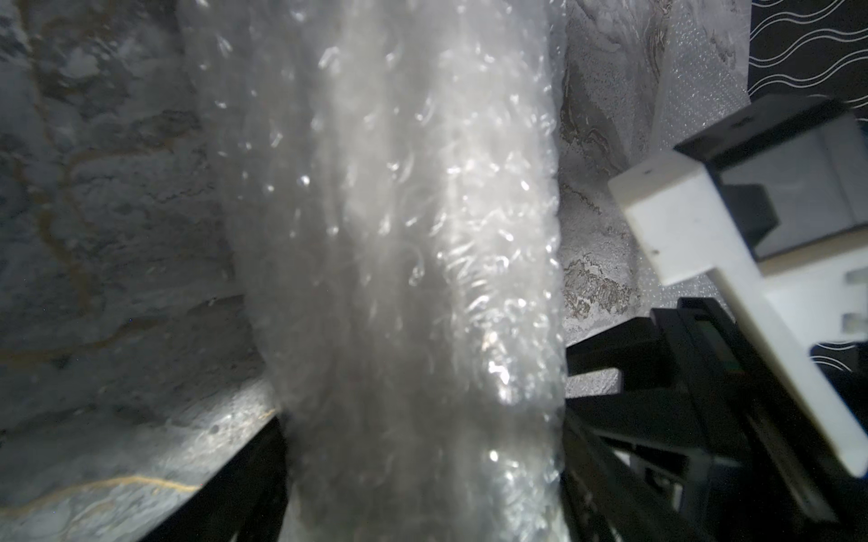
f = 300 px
Is the bubble wrap at (381, 121) less than 3 cm from the gripper's fingertips?
a) No
b) Yes
Answer:
a
